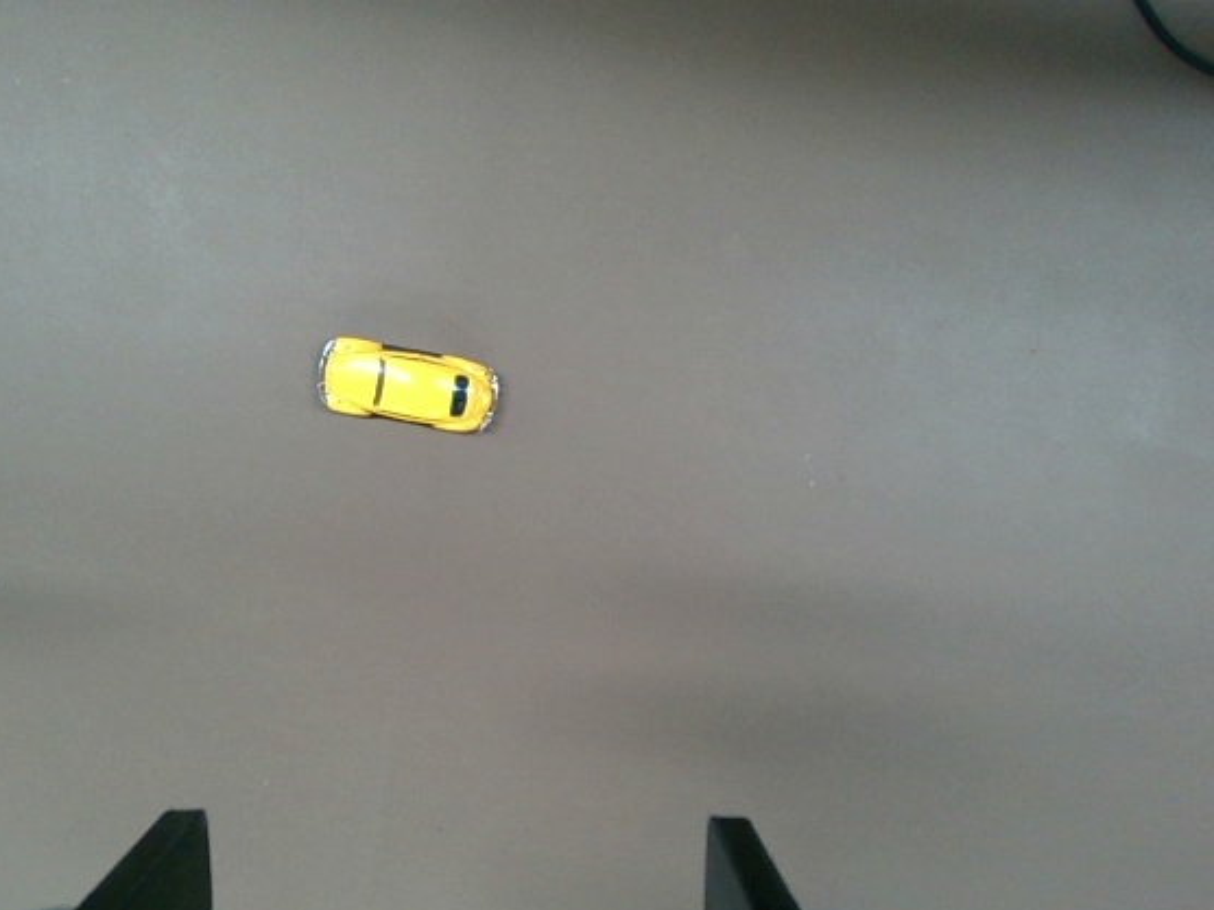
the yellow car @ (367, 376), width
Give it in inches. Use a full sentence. The yellow car @ (367, 376) is roughly 1.7 in across.
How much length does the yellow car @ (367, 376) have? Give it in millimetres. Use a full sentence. Physically, the yellow car @ (367, 376) is about 111 mm in length.
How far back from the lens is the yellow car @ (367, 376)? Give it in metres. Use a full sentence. Measured from the camera, the yellow car @ (367, 376) is 0.516 m away.
